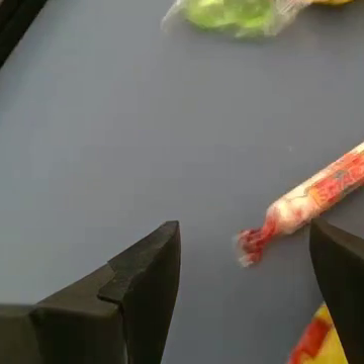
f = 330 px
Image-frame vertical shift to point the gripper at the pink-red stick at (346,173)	Up
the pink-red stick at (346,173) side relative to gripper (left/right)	Right
